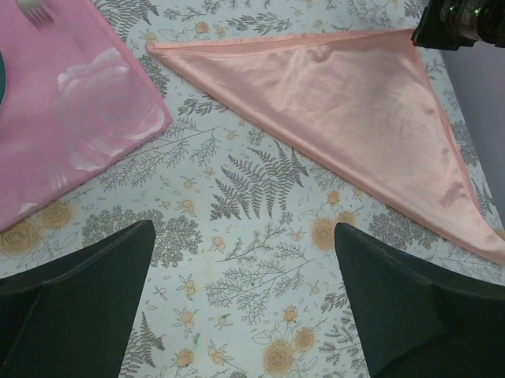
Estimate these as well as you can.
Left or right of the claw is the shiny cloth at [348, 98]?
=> Right.
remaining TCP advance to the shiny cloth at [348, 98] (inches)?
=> 13.8in.
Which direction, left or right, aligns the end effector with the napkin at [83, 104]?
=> Left.
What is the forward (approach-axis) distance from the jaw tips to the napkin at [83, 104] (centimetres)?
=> 21.8cm.
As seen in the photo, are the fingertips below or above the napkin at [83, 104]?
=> Below.
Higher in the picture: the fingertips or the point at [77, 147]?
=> The point at [77, 147].
